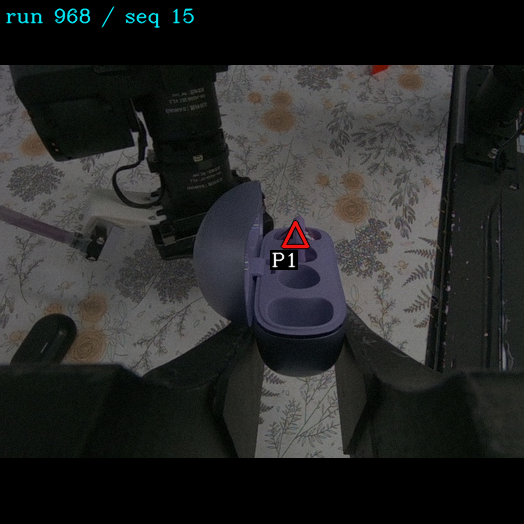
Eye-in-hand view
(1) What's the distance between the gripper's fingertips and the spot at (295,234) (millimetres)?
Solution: 39 mm.
